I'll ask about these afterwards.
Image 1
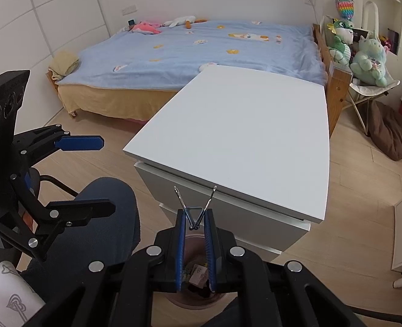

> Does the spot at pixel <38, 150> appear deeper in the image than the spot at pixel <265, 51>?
No
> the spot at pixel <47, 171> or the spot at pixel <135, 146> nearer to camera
The spot at pixel <135, 146>
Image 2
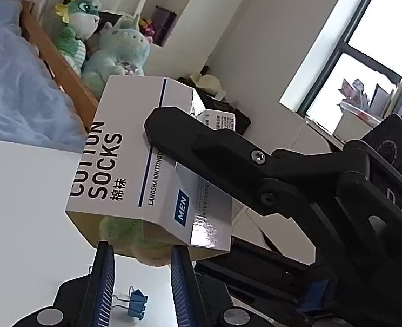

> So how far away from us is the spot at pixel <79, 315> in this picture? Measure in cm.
7.6 cm
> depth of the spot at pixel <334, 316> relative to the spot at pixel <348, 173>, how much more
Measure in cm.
4.1 cm
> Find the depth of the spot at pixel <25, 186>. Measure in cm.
34.2 cm
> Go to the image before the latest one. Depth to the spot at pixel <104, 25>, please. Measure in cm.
170.2 cm
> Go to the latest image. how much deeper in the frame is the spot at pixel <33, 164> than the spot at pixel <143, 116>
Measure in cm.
26.4 cm
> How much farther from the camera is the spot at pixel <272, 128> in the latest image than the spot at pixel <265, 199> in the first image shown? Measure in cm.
152.3 cm
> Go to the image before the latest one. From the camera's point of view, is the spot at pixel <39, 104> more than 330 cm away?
No
